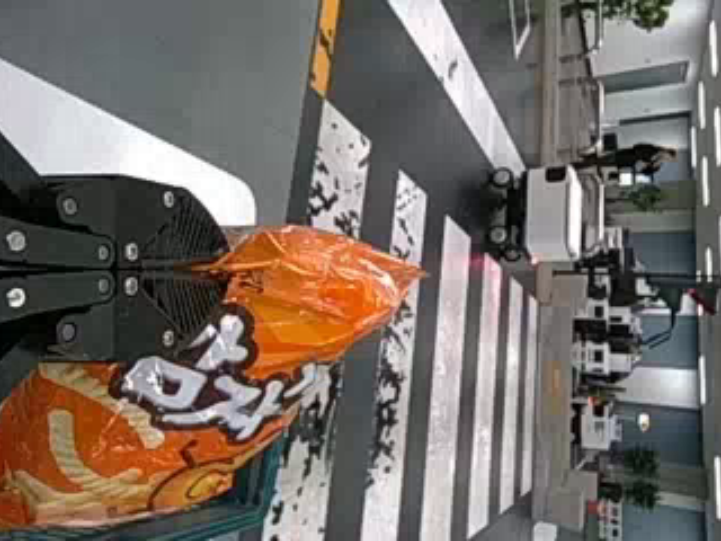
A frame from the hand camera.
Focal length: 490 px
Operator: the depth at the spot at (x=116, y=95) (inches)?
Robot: 50.8 in.
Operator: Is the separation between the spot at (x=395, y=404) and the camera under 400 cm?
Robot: yes
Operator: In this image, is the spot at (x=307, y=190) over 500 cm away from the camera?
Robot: no
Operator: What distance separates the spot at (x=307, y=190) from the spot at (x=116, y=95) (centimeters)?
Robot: Best guess: 80.2 cm.
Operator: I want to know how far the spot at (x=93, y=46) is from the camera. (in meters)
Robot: I'd estimate 1.232 m.
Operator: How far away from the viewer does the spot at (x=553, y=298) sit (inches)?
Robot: Estimated at 241.3 in.
